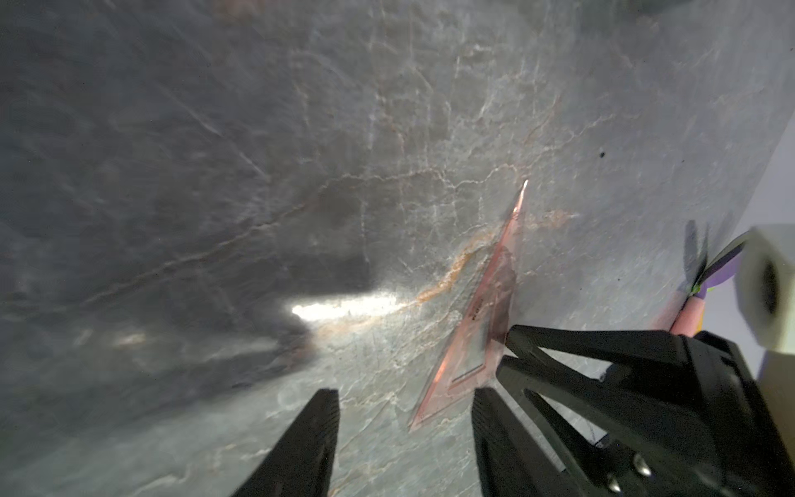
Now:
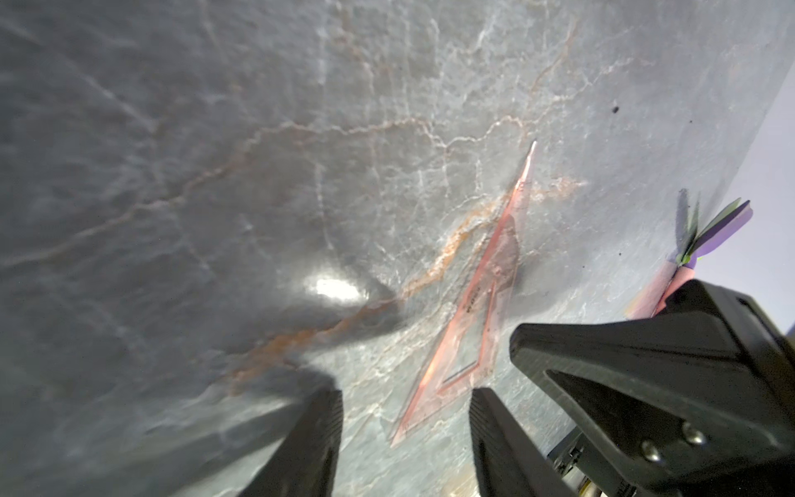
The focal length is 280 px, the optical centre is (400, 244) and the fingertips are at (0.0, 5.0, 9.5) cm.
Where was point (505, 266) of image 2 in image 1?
[504, 283]
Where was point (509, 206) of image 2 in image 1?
[506, 233]
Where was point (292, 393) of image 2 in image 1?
[331, 372]
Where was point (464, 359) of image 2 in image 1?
[470, 362]
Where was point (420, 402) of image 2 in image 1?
[433, 395]
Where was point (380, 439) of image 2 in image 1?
[394, 426]
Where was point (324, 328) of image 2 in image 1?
[358, 322]
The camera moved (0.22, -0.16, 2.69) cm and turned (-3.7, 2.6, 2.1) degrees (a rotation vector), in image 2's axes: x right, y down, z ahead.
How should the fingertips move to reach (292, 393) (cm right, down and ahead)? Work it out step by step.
Match in image 1: (331, 372)
Lens distortion: small
Corrected for the turn = (331, 372) rotated by (3.7, -2.6, -2.1) degrees = (324, 355)
Shift in y = 355 - 393 = -38 px
Pixels from centre = 355 - 244 = 111 px
Depth = (focal length * move down - pixels from centre * move ahead) / shift = (280 * (-0.16) - 111 * 2.69) / (-38) = (-44.8 - 298.59) / (-38) = -343.39 / (-38) = 9.0 cm
Right of the camera ~ -3.5 cm
Down from the camera ~ 4.5 cm
From the fingertips = (right, down, depth) - fingertips = (-3.5, 4.5, 9.0) - (0.0, 5.0, 9.5) = (-3.5, -0.5, -0.5) cm
Would closing now pinch that exact spot? maybe
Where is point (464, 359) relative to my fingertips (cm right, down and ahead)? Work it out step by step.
Match in image 1: (470, 362)
Lens distortion: small
Corrected for the turn = (470, 362) rotated by (3.7, -2.6, -2.1) degrees = (459, 338)
Shift in y = 338 - 359 = -21 px
Pixels from centre = 338 - 244 = 94 px
Depth = (focal length * move down - pixels from centre * move ahead) / shift = (280 * (-0.16) - 94 * 2.69) / (-21) = (-44.8 - 252.86) / (-21) = -297.66 / (-21) = 14.2 cm
Right of the camera ~ 3.3 cm
Down from the camera ~ 5.5 cm
From the fingertips = (right, down, depth) - fingertips = (3.3, 5.5, 14.2) - (0.0, 5.0, 9.5) = (3.3, 0.5, 4.7) cm
Would closing now pinch that exact spot? no
